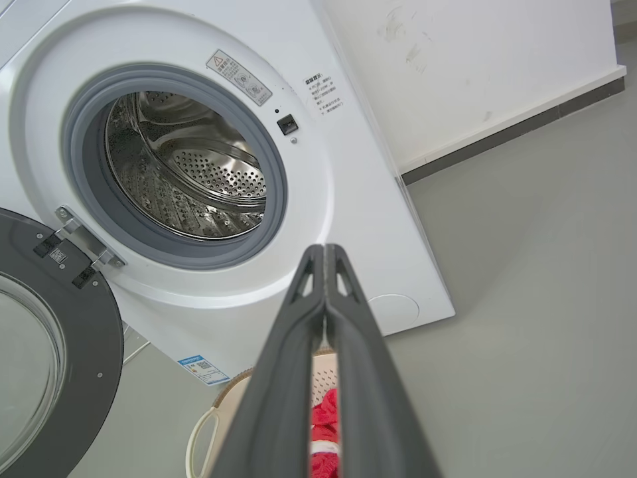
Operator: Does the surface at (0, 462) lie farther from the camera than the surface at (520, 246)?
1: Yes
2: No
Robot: 2
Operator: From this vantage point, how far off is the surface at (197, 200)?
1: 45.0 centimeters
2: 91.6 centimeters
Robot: 2
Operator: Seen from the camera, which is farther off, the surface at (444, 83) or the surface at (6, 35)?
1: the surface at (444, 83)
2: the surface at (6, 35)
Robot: 1
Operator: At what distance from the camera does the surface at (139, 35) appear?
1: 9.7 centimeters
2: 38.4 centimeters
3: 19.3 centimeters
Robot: 2
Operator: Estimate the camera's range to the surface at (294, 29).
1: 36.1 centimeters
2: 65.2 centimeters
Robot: 1
